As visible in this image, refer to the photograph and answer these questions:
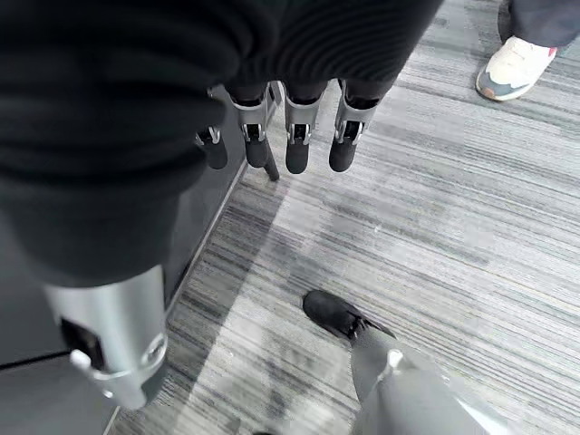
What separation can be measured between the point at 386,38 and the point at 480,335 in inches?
24.36

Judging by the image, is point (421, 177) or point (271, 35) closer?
point (271, 35)

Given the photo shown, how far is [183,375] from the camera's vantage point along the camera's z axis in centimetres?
61.2

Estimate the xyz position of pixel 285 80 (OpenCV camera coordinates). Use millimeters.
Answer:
(3, -44, 84)

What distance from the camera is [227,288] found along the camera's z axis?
2.091 ft

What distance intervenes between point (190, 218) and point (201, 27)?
0.333 metres

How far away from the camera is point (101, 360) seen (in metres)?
0.067

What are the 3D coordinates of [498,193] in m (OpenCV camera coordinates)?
(0.446, -0.073, 0.575)

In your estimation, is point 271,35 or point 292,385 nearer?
point 271,35

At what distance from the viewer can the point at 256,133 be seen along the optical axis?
0.162 metres

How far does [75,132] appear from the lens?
0.050 metres

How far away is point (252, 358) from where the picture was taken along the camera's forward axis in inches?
23.27

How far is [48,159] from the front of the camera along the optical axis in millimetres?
51

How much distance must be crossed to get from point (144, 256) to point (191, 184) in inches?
0.84

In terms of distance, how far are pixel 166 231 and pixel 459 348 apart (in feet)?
2.030

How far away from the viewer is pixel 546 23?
543 millimetres

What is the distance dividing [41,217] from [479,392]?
2.190 feet

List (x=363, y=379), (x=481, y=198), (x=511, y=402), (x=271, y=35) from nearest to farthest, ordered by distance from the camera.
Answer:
(x=271, y=35) → (x=363, y=379) → (x=511, y=402) → (x=481, y=198)

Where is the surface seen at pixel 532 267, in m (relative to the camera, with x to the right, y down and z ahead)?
(0.477, 0.070, 0.532)

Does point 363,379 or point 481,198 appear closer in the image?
point 363,379

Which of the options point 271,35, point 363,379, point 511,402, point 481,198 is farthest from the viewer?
point 481,198

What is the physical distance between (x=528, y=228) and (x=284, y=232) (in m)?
0.474

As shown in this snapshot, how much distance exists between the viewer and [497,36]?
25.75 inches
